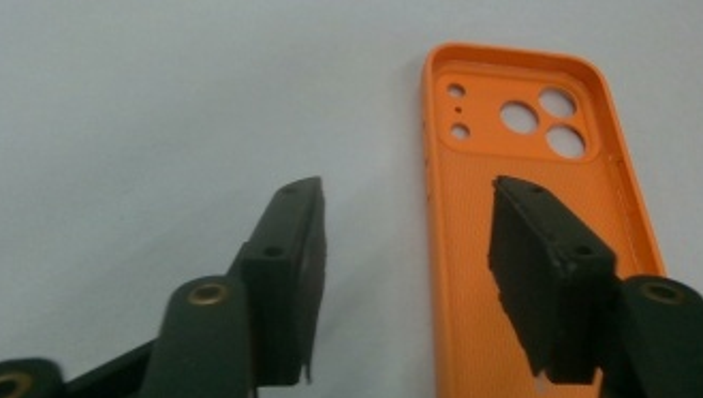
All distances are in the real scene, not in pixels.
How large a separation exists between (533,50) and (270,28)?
113mm

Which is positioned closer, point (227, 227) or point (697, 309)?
point (697, 309)

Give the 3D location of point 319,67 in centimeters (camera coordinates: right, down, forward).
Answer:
(-1.3, -5.5, 19.1)

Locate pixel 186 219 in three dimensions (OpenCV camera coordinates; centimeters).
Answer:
(-5.3, 0.6, 15.2)

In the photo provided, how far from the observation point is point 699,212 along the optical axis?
175 mm

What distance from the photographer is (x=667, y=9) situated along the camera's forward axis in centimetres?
23.9

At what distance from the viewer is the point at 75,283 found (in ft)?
0.456

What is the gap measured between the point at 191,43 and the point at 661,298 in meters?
0.184

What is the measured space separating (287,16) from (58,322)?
0.481 feet

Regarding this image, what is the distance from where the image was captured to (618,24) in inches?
8.97

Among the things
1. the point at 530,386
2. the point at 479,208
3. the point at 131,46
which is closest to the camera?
the point at 530,386

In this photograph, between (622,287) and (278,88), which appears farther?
(278,88)

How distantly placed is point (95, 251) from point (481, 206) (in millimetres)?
127

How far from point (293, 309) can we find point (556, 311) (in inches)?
1.63

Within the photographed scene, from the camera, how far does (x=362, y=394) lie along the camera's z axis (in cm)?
13.2

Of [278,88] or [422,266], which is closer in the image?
[422,266]

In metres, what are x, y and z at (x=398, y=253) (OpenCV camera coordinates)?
(0.016, 0.018, 0.154)

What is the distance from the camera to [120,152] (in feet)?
0.530

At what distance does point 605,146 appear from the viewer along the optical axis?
0.181 meters

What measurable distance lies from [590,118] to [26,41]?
0.748ft

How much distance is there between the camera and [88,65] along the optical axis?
0.179m

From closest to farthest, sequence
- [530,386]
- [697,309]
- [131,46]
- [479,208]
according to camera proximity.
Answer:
[697,309] → [530,386] → [479,208] → [131,46]

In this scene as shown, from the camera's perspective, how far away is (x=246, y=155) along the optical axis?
6.56 inches
